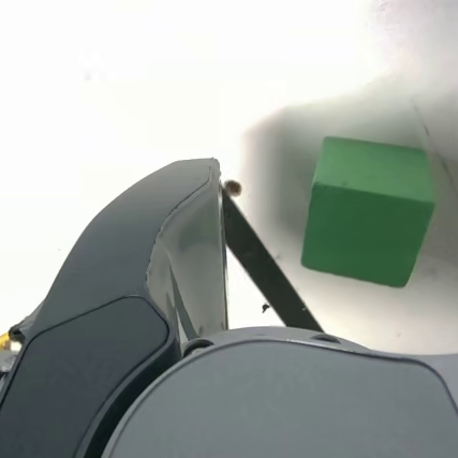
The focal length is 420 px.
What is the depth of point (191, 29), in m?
0.170
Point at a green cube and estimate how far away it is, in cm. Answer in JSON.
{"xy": [371, 206], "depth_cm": 14.2}
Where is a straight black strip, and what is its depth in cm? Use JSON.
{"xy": [245, 244], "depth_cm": 22.2}
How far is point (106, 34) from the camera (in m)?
0.184
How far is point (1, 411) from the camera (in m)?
0.060
